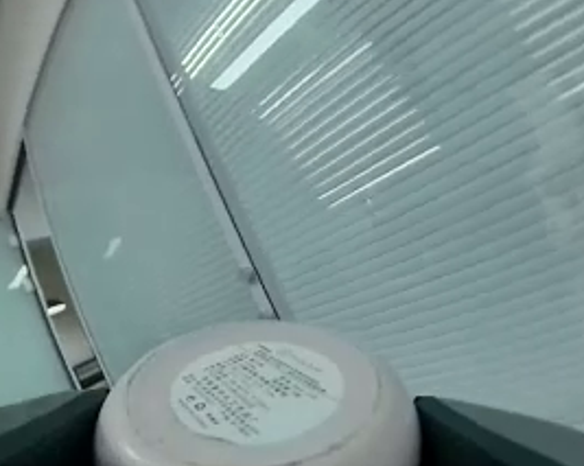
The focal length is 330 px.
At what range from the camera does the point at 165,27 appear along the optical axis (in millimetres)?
690

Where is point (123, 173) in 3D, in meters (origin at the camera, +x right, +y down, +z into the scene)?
(-0.481, -0.173, 0.875)

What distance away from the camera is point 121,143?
855 mm

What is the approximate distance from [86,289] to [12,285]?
1.221m

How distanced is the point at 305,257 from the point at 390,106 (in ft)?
0.978

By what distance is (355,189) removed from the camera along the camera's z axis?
0.537 m

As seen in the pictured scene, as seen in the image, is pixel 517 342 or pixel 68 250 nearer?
pixel 517 342

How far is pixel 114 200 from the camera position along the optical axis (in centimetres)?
93.2

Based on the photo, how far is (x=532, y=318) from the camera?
0.415 m

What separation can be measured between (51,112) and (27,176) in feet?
2.774

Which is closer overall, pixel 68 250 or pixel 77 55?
pixel 77 55

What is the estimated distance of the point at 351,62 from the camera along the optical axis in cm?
49.5

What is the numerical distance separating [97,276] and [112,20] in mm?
879

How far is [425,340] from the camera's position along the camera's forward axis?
0.514 meters

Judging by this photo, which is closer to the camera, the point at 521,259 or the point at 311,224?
the point at 521,259

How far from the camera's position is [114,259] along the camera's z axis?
39.40 inches

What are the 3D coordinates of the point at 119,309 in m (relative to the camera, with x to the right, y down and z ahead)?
(-0.609, 0.271, 1.064)
